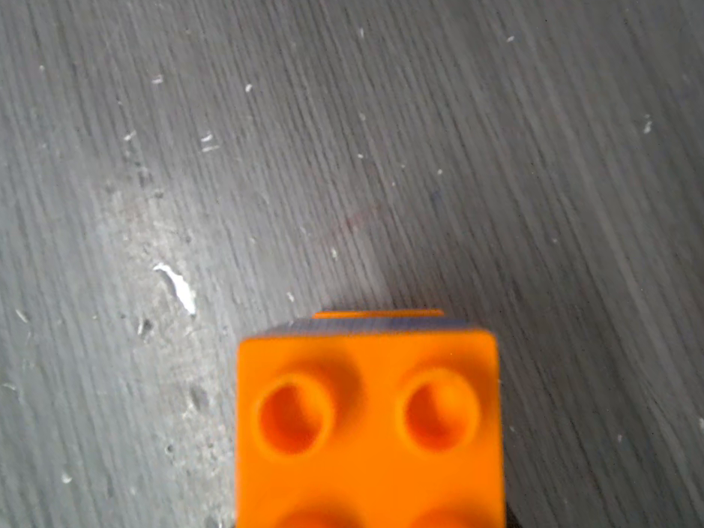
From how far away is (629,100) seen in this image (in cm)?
11.9

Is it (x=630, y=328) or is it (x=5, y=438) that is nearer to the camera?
(x=630, y=328)

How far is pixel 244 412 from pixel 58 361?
0.324ft

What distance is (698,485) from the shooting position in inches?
4.51

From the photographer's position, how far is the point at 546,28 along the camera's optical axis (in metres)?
0.123

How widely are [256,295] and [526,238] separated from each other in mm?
70

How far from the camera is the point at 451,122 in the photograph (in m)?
0.126

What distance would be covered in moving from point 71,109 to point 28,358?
6.4 cm

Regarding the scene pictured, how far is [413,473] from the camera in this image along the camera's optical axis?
6.4 cm

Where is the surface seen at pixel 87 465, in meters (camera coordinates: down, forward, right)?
(0.047, 0.139, -0.067)

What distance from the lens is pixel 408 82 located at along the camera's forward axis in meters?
0.129

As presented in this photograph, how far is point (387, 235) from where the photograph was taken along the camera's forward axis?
0.128 metres

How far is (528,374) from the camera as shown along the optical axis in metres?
0.122

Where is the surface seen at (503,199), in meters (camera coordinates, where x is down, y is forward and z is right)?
(-0.015, 0.124, 0.038)

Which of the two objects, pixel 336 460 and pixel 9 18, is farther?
pixel 9 18

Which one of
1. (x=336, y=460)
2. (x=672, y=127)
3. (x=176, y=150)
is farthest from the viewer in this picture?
(x=176, y=150)

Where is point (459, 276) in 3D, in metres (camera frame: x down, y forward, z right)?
(0.003, 0.125, 0.027)

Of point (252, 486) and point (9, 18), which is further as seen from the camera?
point (9, 18)

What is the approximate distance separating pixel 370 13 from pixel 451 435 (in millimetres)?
107

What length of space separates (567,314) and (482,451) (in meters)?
0.068

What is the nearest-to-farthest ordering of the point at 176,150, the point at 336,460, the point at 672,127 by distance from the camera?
the point at 336,460, the point at 672,127, the point at 176,150

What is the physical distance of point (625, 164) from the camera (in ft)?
0.390

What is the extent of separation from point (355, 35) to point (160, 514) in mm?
125
